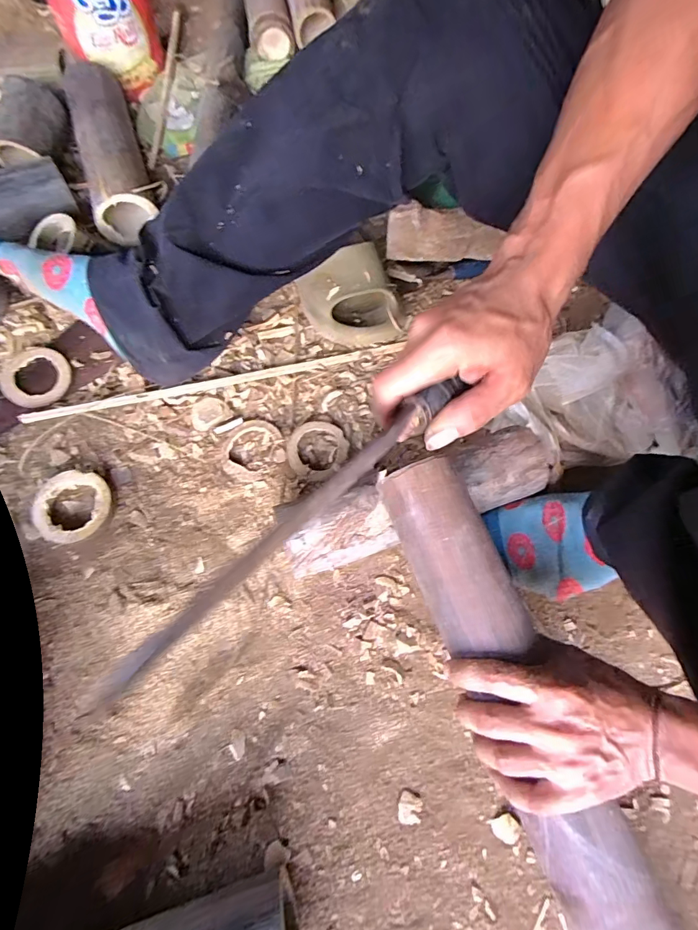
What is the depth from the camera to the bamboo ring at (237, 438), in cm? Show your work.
Edges: (267, 421), (231, 478)
True size across the view ≈ 7.4 cm
Apparent size = √((267 − 231)² + (478 − 421)²) = 67 px
Focal length ≈ 440 px
Depth = focal length × true size / apparent size = 440 × 7.4 / 67 = 48.6 cm
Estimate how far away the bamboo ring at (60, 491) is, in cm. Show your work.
Edges: (30, 509), (112, 509)
True size across the view ≈ 8.4 cm
Apparent size = 112 − 30 = 82 px
Depth = focal length × true size / apparent size = 440 × 8.4 / 82 = 45.1 cm
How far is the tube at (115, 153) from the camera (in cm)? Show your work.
Edges: (90, 62), (132, 245)
True size across the view ≈ 24.7 cm
Apparent size = √((132 − 90)² + (245 − 62)²) = 188 px
Depth = focal length × true size / apparent size = 440 × 24.7 / 188 = 57.8 cm
